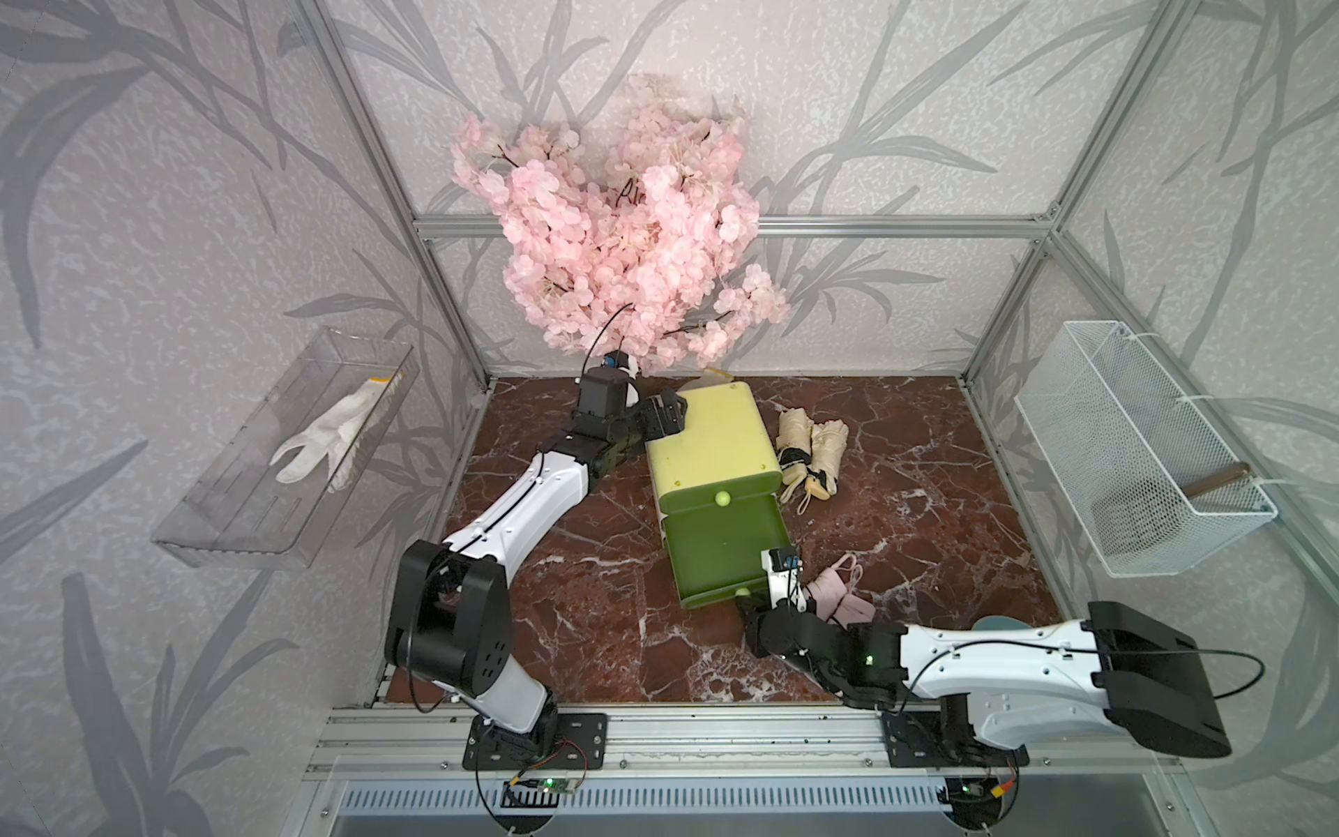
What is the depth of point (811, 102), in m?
0.82
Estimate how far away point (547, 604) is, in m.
0.89
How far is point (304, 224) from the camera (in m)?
0.74
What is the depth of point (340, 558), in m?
0.81
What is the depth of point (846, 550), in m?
0.95
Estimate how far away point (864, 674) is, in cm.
57.1
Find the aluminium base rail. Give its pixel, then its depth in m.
(636, 743), 0.765 m
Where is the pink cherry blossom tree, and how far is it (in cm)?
(641, 247), 71.3 cm
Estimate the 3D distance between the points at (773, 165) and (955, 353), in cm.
65.4
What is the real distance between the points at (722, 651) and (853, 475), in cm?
44.2
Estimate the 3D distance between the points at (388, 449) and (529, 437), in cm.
27.3
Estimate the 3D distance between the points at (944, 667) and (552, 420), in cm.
89.5
